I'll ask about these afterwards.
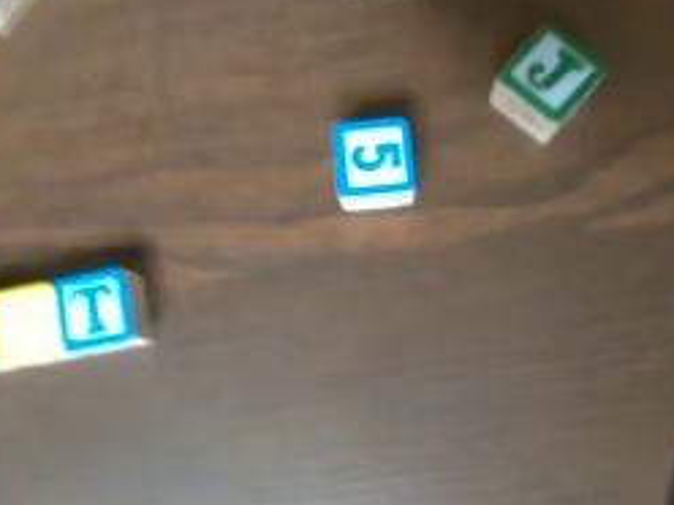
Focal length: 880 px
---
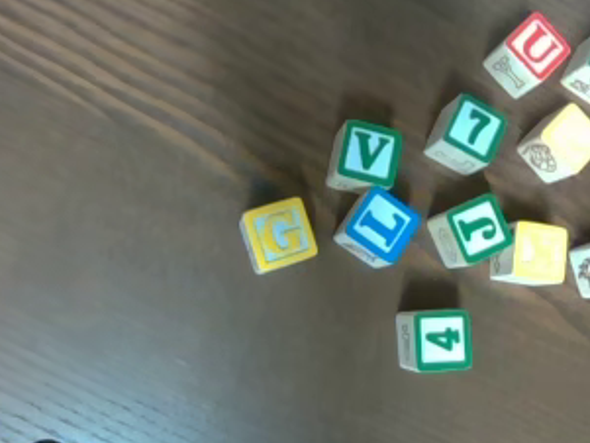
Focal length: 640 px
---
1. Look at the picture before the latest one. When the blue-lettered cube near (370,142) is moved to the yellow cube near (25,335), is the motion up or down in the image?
down
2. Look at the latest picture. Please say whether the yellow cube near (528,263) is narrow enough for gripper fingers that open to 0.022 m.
No
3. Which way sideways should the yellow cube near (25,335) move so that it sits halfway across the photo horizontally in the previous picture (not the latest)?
right
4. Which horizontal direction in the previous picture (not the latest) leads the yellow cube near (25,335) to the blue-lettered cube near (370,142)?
right
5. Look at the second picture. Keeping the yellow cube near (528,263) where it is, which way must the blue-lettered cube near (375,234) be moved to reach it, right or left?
right
